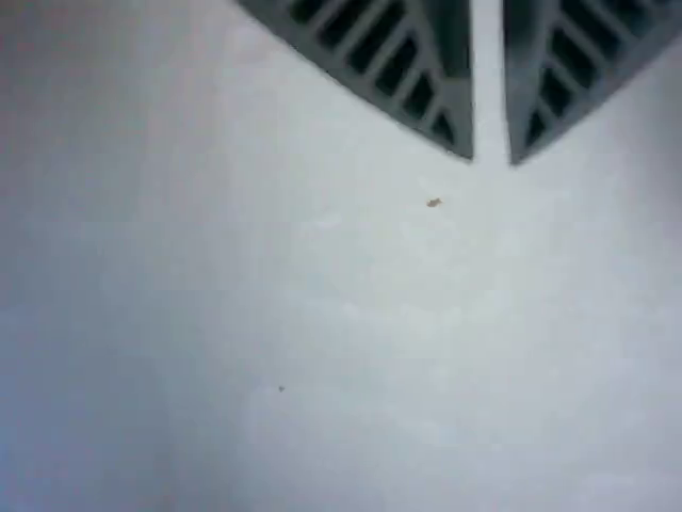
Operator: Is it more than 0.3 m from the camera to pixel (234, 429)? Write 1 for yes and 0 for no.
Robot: 0
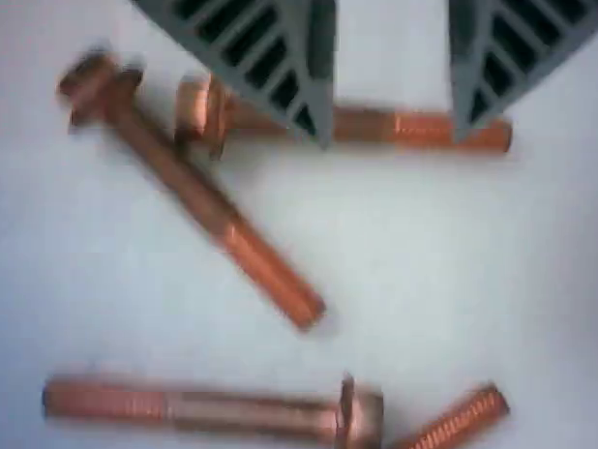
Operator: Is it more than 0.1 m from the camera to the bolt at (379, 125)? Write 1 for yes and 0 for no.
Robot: 1
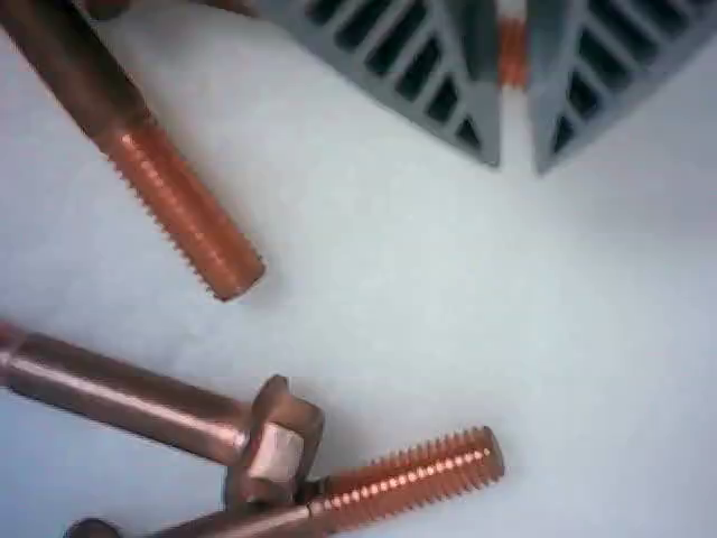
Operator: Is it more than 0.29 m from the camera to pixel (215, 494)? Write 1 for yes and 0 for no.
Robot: 0
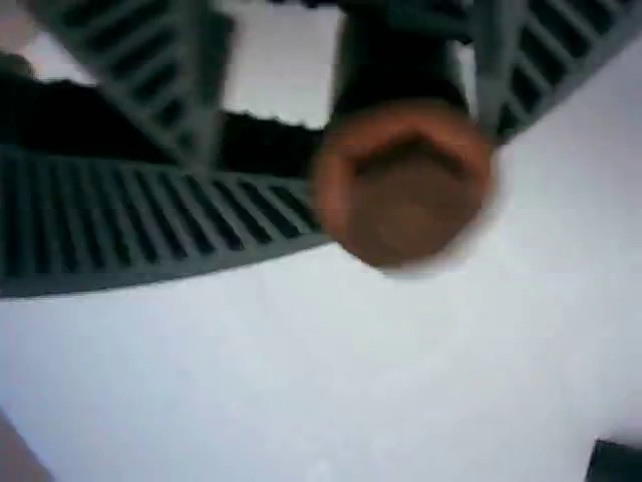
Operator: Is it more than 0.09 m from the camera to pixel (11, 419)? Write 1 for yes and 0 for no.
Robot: 1
